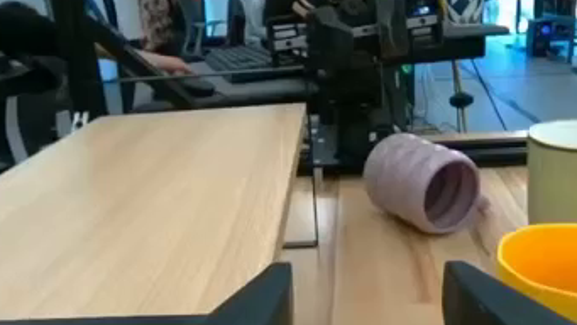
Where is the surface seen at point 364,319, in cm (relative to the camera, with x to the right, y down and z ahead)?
(6.2, 12.6, 43.3)

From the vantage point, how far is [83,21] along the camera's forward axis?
2.446ft

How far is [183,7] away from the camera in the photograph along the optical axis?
498.4cm

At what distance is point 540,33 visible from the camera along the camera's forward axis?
558.0 centimetres

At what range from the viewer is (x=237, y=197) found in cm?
29.0

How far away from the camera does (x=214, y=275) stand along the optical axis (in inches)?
8.41

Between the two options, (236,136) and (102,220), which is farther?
(236,136)

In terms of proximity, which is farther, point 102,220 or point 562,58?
point 562,58

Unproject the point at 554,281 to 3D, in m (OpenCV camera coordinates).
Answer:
(0.172, 0.077, 0.340)

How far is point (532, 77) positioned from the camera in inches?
211.63

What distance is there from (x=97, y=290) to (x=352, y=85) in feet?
1.78

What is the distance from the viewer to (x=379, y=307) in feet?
1.47

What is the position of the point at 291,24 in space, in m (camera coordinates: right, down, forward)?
(0.005, -0.145, 0.591)

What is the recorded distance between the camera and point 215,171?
1.097 feet

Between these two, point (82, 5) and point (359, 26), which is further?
point (82, 5)

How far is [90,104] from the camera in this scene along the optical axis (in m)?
0.78

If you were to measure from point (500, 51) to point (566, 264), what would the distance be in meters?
6.24

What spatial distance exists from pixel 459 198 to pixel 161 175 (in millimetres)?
337

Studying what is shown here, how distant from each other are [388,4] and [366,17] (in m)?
0.03

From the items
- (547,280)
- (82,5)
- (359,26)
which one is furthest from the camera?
(82,5)

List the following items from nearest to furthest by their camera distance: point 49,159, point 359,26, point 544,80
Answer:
point 49,159, point 359,26, point 544,80

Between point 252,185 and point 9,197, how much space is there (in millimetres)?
141

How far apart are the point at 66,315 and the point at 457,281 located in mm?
152
